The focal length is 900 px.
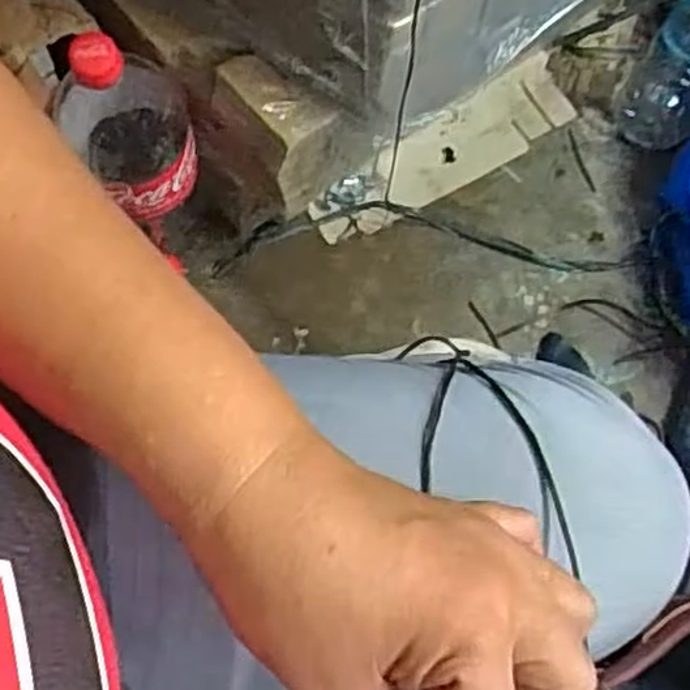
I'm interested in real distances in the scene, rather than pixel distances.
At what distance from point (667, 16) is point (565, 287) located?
0.317 meters

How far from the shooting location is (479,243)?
33.15 inches

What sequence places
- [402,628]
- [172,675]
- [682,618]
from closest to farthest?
[402,628], [172,675], [682,618]

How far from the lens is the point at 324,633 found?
0.770 ft

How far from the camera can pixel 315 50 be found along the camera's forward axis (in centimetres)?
61.0

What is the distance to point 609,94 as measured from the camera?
923 mm

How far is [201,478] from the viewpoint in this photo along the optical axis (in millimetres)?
243

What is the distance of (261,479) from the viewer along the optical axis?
244 millimetres

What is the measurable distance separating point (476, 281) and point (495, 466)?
533mm

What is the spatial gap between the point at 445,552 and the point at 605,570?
0.339 feet

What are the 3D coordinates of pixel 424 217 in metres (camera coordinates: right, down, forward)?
(0.075, -0.121, 0.849)

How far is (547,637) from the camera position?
252mm

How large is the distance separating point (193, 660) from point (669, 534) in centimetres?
17.9

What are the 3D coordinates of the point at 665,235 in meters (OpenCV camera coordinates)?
(0.297, -0.102, 0.841)

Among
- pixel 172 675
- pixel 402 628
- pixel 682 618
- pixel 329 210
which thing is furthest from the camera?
pixel 329 210

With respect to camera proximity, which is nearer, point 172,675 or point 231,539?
point 231,539

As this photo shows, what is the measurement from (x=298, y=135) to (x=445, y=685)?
0.468m

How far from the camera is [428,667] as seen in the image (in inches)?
9.23

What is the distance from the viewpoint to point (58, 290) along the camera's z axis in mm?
243

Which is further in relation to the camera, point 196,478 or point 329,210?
point 329,210

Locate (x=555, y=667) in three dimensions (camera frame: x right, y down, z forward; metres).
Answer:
(0.058, 0.089, 0.254)

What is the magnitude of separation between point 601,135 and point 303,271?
331 millimetres

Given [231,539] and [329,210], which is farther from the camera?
[329,210]
